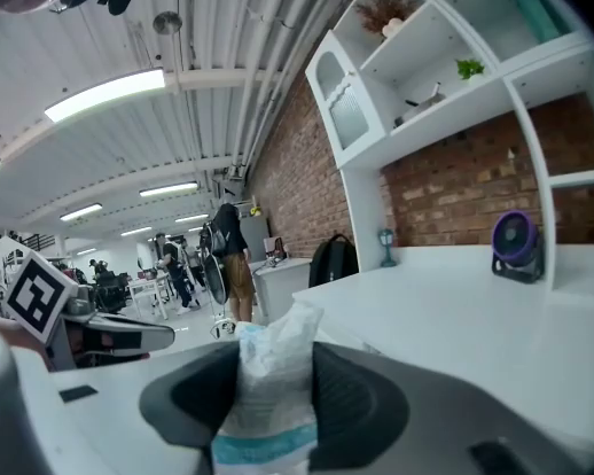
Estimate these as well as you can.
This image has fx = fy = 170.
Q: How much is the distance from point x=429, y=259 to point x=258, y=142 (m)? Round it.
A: Approximately 2.71 metres
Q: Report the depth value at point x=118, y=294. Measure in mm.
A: Approximately 1741 millimetres
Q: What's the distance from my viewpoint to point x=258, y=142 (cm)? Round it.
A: Approximately 254 centimetres
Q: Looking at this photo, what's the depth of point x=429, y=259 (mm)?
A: Approximately 683 millimetres
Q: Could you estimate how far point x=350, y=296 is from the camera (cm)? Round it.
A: Approximately 55 centimetres
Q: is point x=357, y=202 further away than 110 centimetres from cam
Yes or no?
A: No
